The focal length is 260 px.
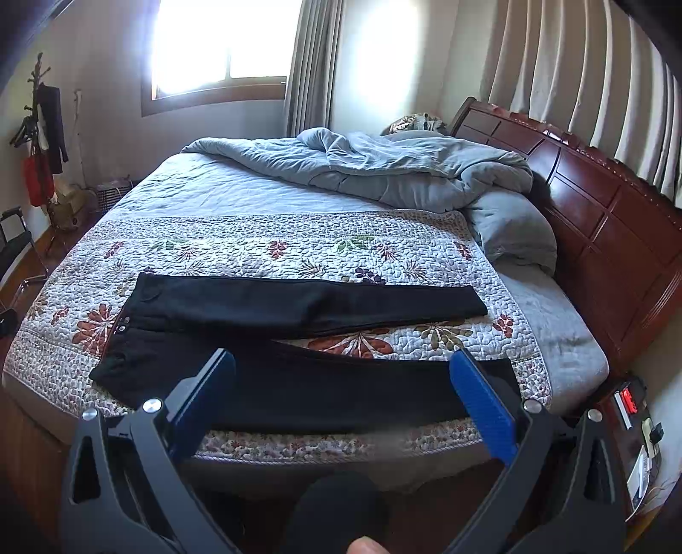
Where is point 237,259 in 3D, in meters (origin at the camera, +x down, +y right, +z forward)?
(-0.052, -0.291, 0.682)

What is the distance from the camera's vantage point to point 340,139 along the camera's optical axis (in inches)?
47.99

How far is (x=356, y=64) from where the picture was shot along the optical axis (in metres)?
1.563

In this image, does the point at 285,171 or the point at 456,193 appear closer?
the point at 456,193

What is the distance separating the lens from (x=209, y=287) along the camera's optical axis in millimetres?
574

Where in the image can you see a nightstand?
(635, 426)

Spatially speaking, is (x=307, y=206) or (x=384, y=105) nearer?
(x=307, y=206)

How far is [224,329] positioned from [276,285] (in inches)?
6.83

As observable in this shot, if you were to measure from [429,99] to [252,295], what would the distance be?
2.330m

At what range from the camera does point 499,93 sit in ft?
3.358

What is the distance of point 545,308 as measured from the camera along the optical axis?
652 millimetres

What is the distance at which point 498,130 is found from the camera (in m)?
1.164

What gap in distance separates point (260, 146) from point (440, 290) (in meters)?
1.255

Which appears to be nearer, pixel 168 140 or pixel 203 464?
pixel 203 464

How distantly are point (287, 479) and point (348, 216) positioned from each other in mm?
818

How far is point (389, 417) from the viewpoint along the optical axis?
1.314 feet

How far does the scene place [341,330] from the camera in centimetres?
52.9

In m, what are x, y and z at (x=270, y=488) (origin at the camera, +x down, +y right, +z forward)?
(0.381, -0.130, 0.346)
